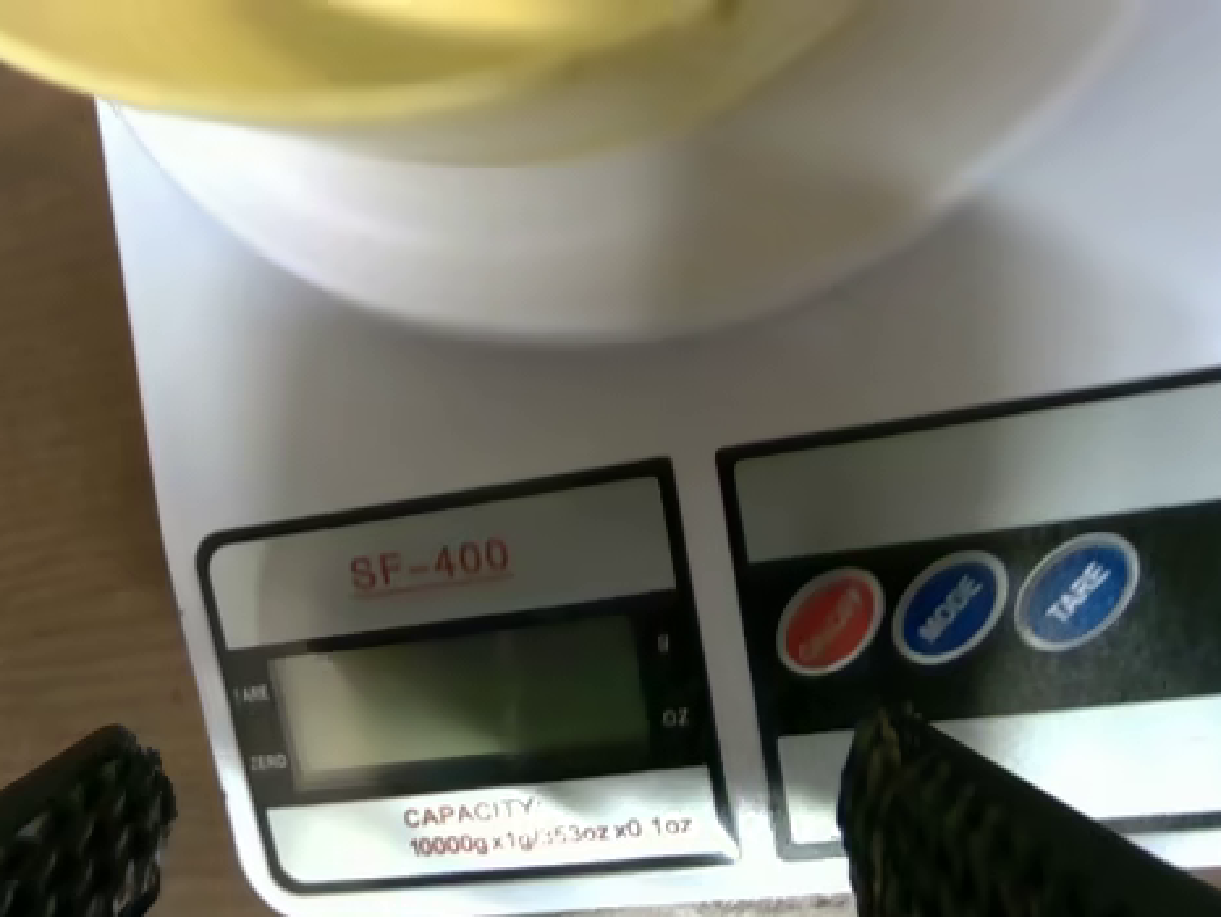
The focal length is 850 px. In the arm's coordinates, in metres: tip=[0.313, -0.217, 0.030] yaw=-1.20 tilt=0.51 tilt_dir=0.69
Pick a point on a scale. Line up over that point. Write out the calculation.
Scale: at (441, 394)
Going straight down, the gripper lands at: (518, 722)
Offset right in the image ~ -0.010 m
Offset up in the image ~ 0.045 m
Image right, in the arm's axes = (cos(yaw), sin(yaw)) = (cos(-1.20), sin(-1.20)) = (0.362, -0.932)
Image up, in the arm's axes = (-sin(yaw), cos(yaw)) = (0.932, 0.362)
Move = offset right * image right + offset up * image up = -0.010 * (0.362, -0.932) + 0.045 * (0.932, 0.362) = (0.038, 0.026) m
Goal = tip + move = (0.313, -0.217) + (0.038, 0.026) = (0.351, -0.191) m
Distance to move = sqrt(0.038**2 + 0.026**2) = 0.046 m
Lined up to begin with (within 0.02 m)? 0.046 >= 0.02, so no
